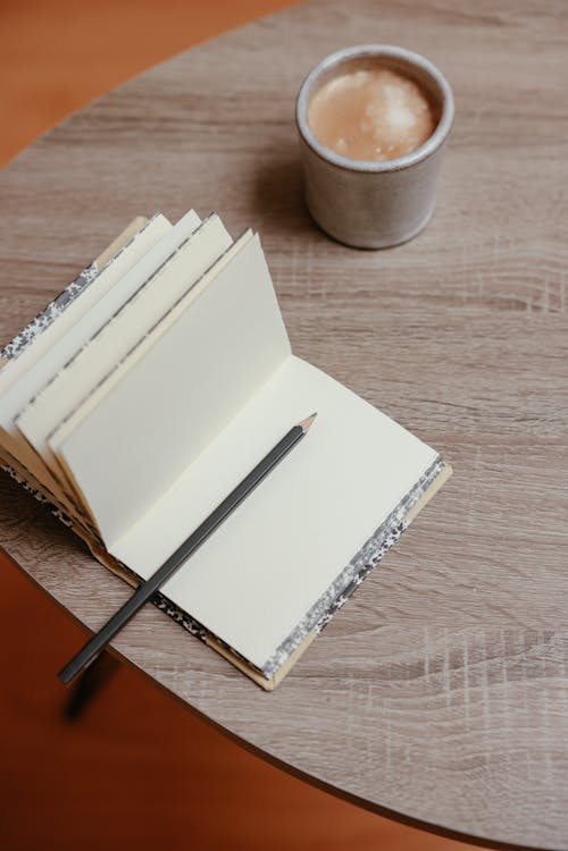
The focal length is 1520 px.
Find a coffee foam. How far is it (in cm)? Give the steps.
Position in the image: (372, 114)
Edge pixels: (308, 110), (434, 117)
Size in the image = sqrt((434 - 308)^2 + (117 - 110)^2) = 126 px
Actual size ≈ 6.0 cm
Distance = focal length * actual size / size in the image = 1520 * 6.0 / 126 = 72.4 cm
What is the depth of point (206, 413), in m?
0.688
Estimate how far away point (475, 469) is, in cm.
70.2
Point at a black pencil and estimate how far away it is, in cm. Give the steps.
Position in the image: (183, 553)
Edge pixels: (63, 680), (315, 414)
Size in the image = sqrt((315 - 63)^2 + (680 - 414)^2) = 366 px
Actual size ≈ 16.0 cm
Distance = focal length * actual size / size in the image = 1520 * 16.0 / 366 = 66.4 cm
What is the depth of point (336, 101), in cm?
72.9
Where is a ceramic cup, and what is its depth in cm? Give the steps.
Position in the image: (374, 183)
Edge pixels: (362, 246), (387, 44)
Size in the image = sqrt((387 - 362)^2 + (246 - 44)^2) = 204 px
Actual size ≈ 9.7 cm
Distance = focal length * actual size / size in the image = 1520 * 9.7 / 204 = 72.3 cm
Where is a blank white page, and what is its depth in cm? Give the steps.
Position in the image: (280, 508)
Edge pixels: (182, 608), (375, 409)
Size in the image = sqrt((375 - 182)^2 + (608 - 409)^2) = 277 px
Actual size ≈ 12.5 cm
Distance = focal length * actual size / size in the image = 1520 * 12.5 / 277 = 68.6 cm
